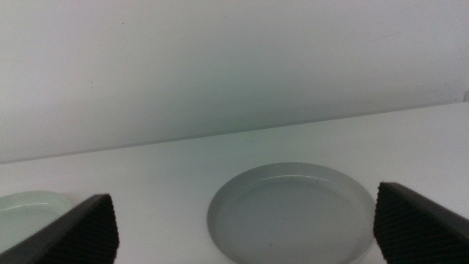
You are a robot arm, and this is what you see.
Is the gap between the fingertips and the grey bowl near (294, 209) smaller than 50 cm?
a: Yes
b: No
a
